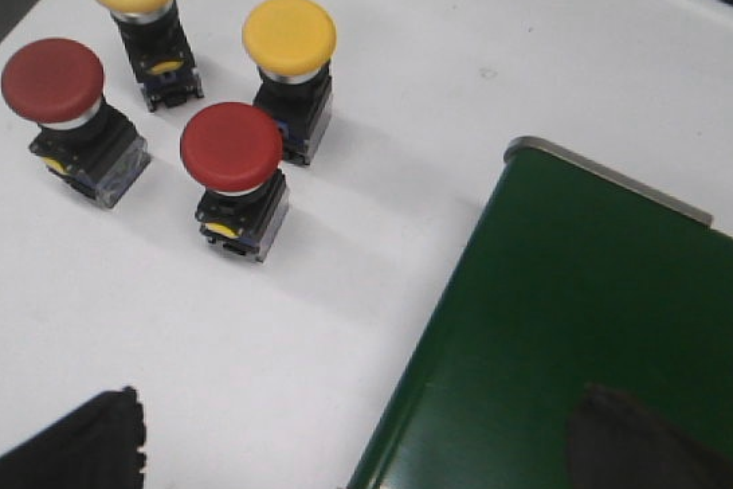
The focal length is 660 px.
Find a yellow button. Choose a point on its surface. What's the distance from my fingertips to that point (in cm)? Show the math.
Where the fingertips would meet: at (357, 472), depth ≈ 11.6 cm
Yellow button: at (287, 32), depth ≈ 26.7 cm
Ahead = object depth − fingertip depth = 26.7 − 11.6 = 15.1 cm
Right of the fingertips ≈ -2.8 cm
Down from the fingertips ≈ -13.4 cm
Distance = √(ahead² + right² + down²) = √(15.1² + (-2.8)² + (-13.4)²) = 20.4 cm
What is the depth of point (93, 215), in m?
0.313
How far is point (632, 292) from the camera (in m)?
0.245
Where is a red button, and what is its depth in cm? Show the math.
Position in the image: (231, 140)
Opposite edges: (180, 147), (281, 147)
Apparent size = 281 − 180 = 101 px
Actual size ≈ 3.7 cm
Distance = focal length × actual size ÷ apparent size = 660 × 3.7 ÷ 101 = 24.2 cm
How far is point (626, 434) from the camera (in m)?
0.098
